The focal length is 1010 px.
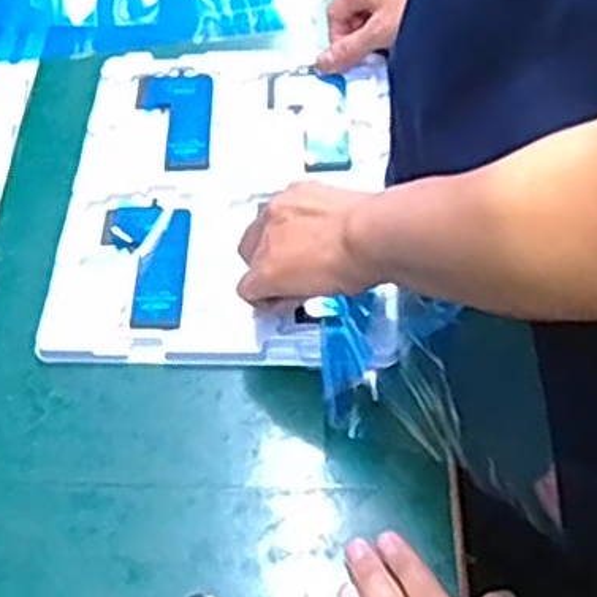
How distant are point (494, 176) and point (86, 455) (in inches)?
12.50

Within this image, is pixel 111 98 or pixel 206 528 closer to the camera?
pixel 206 528

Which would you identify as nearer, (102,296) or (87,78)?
(102,296)

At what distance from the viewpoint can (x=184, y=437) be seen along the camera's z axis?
588 millimetres

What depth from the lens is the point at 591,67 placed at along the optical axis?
0.408 metres

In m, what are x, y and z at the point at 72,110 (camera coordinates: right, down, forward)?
(-0.173, -0.144, 0.757)

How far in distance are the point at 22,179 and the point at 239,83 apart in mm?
182

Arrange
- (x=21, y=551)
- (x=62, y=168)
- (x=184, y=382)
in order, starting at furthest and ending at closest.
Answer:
(x=62, y=168) > (x=184, y=382) > (x=21, y=551)

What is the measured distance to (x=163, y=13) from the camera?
0.823m

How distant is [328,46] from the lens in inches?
30.68

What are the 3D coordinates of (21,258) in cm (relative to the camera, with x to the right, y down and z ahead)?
(-18.6, -2.6, 66.9)

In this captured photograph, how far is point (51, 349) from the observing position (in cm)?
62.0

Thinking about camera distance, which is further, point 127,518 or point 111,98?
point 111,98

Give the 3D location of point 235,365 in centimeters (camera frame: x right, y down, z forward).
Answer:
(-3.8, 4.0, 61.4)

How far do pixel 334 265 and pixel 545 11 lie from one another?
0.167 m

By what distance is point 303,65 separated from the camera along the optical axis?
0.776m

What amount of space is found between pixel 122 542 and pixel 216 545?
0.050 metres

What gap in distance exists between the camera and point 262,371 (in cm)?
61.3

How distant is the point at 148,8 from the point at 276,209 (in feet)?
1.120

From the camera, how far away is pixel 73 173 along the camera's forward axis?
71.5 cm

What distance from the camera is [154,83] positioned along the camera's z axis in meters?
0.772

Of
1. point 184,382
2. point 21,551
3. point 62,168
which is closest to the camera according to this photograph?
point 21,551

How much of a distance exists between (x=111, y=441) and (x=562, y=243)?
1.107ft
